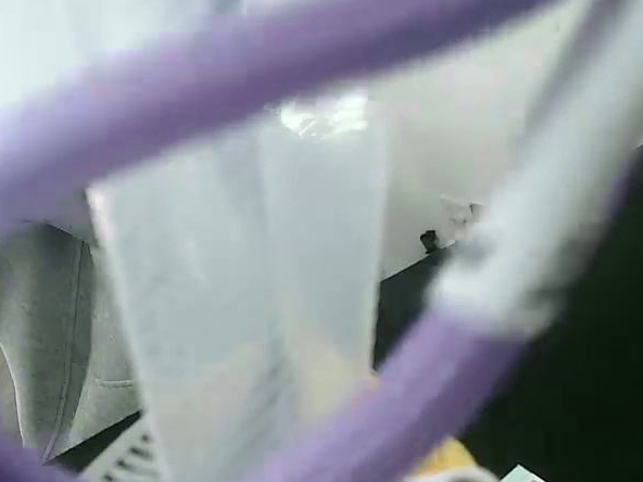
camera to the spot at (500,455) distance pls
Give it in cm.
26.2 centimeters.
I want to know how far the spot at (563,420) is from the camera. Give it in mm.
266 millimeters.
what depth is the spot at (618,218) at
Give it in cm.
41.9 centimeters.
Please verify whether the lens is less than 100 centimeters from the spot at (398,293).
Yep.
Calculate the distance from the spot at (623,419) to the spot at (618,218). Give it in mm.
220 millimeters.
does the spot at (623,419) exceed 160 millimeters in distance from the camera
Yep.
